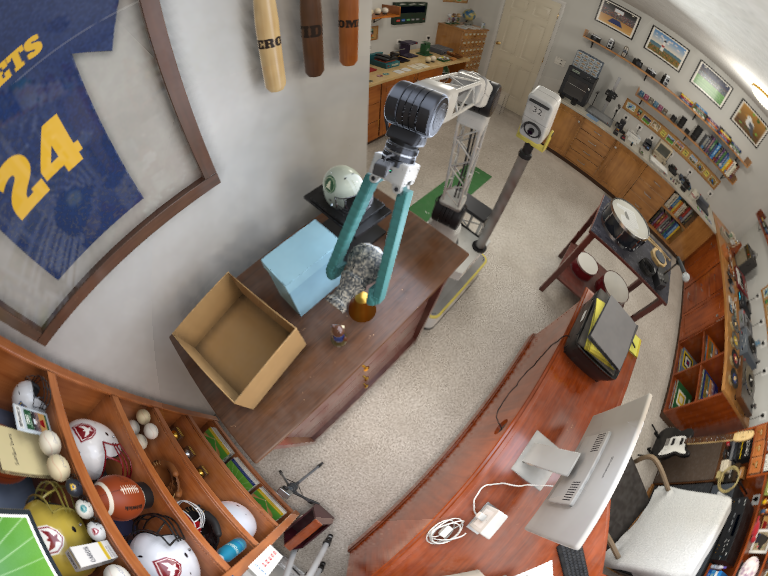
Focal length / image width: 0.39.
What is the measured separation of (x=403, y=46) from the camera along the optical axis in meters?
2.684

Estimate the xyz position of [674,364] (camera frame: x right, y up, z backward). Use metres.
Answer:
(2.959, -0.779, -1.904)

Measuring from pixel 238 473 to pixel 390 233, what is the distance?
167.0cm

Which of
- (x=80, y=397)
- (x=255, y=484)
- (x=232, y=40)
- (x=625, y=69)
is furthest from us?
(x=625, y=69)

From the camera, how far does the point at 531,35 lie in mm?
2672

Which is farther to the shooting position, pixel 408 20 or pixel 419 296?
pixel 408 20

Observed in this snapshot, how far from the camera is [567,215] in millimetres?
2731

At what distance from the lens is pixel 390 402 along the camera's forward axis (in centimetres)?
178.4

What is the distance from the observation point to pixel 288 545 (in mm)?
1082

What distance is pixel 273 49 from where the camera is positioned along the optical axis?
0.512 metres

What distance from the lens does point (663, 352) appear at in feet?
6.575

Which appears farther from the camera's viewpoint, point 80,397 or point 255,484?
point 255,484

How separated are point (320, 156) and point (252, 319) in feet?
2.100

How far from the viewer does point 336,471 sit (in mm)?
1551

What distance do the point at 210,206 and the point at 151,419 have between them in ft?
3.325

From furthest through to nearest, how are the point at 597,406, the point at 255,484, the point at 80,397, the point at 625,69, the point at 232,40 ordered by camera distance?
the point at 625,69
the point at 255,484
the point at 597,406
the point at 80,397
the point at 232,40

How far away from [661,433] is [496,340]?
186.5 cm

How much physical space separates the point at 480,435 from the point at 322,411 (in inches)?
32.17

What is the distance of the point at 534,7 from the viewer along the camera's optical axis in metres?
2.303

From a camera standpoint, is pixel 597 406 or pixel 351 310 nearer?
pixel 351 310

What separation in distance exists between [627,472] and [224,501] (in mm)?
2219

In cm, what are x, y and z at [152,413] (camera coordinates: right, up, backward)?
(-105.7, -57.3, -97.6)

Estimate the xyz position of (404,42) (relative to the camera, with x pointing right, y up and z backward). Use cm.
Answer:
(23.7, 283.2, -259.0)
